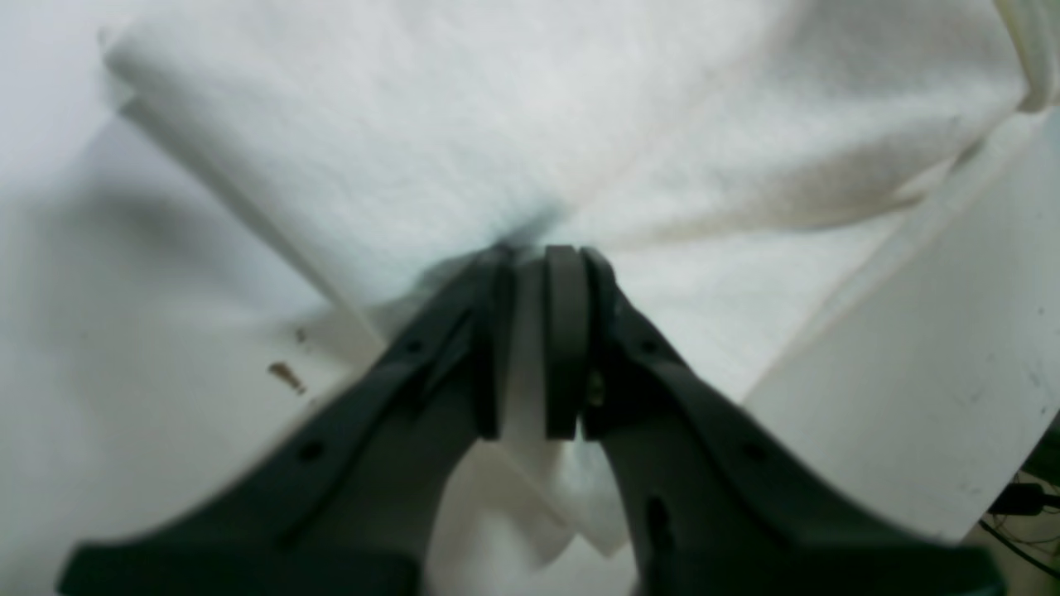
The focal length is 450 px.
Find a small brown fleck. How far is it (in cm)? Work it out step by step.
Position in the image: (281, 371)
Opposite edges: (272, 363), (305, 388)
Apparent size = √((305 - 272)² + (388 - 363)²) = 41 px
Actual size ≈ 1.0 cm
Distance = focal length × actual size / apparent size = 450 × 1.0 / 41 = 11.0 cm
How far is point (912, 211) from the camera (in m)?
0.138
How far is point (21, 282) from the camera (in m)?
0.107
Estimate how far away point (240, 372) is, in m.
0.115
